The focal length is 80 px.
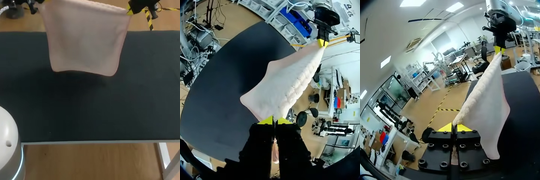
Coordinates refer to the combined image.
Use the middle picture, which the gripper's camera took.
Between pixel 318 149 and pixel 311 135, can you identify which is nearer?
pixel 311 135

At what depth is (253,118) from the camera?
465 millimetres

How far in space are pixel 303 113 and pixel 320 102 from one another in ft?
5.649

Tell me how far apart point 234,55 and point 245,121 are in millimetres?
411

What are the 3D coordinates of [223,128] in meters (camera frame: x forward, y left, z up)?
(0.360, 0.271, -0.221)

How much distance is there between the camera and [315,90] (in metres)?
2.372

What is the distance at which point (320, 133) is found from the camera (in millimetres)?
2080

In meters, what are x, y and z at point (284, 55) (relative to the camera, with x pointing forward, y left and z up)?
(0.650, -0.125, 0.310)

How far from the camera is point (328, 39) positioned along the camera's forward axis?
0.625ft

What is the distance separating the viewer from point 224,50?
15.40 inches

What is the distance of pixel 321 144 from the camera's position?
2.725 meters

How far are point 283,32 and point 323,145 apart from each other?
5493 millimetres

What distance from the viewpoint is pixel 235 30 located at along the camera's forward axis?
110.5cm

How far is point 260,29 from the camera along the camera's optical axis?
0.538 metres

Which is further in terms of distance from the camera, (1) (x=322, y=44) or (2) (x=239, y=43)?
(2) (x=239, y=43)

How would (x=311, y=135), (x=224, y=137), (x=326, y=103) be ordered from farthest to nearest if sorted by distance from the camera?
(x=326, y=103) → (x=311, y=135) → (x=224, y=137)

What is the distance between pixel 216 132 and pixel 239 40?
604mm
